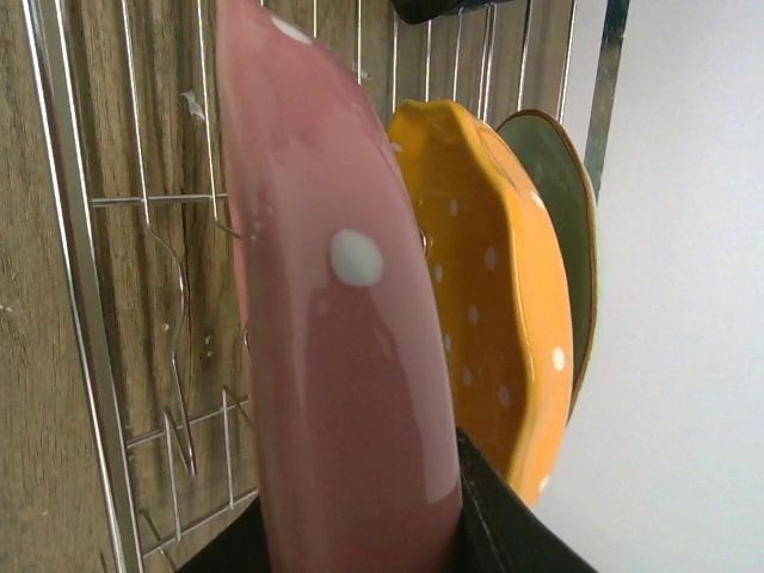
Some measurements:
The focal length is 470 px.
**How would the gripper need to translate, in its own coordinates, for its tips to touch the pink plate at (334, 357)?
A) left 0.7 centimetres, up 3.9 centimetres and back 2.4 centimetres
B) left 0.7 centimetres, down 3.9 centimetres and back 2.4 centimetres**
A)

